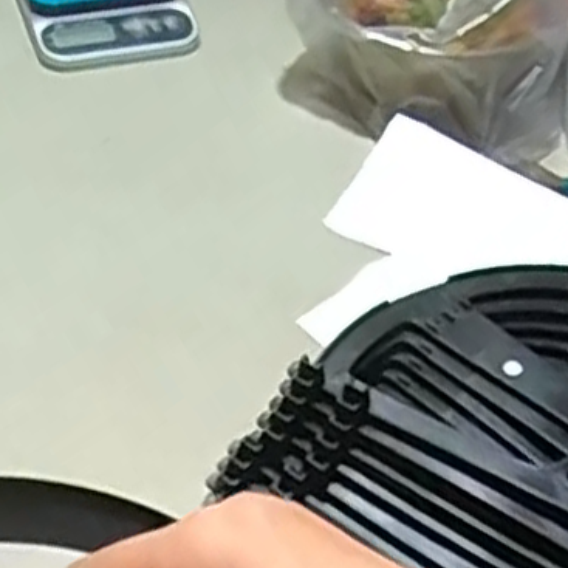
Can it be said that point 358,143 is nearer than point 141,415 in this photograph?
No

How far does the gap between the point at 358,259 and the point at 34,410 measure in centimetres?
26.5

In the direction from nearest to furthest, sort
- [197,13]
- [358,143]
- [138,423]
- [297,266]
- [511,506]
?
[511,506]
[138,423]
[297,266]
[358,143]
[197,13]

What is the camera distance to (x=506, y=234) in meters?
0.788

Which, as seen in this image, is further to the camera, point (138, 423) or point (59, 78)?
point (59, 78)

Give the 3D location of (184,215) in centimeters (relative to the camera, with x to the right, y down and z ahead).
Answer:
(-7.8, -5.4, 80.6)

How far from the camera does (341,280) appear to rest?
75.6cm

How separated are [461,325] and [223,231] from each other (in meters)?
0.231

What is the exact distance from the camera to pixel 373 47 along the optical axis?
84.2 cm

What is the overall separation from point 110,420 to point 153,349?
0.197ft

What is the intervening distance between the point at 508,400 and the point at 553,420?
0.030 m

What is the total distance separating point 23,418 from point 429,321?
263 millimetres

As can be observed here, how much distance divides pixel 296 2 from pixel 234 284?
0.891ft

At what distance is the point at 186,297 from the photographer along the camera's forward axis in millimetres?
730

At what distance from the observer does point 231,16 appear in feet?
3.320

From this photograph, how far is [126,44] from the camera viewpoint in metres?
0.945

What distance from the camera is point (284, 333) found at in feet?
2.349

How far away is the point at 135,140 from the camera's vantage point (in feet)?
2.861

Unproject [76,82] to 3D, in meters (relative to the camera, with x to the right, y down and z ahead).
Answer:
(-0.186, -0.181, 0.922)

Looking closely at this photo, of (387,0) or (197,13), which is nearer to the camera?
(387,0)

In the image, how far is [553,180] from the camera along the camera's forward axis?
2.742ft

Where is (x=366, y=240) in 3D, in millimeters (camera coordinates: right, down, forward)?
(64, -34, 786)

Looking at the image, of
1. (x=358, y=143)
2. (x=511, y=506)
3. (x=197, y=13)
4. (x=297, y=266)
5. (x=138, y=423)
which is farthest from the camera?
(x=197, y=13)
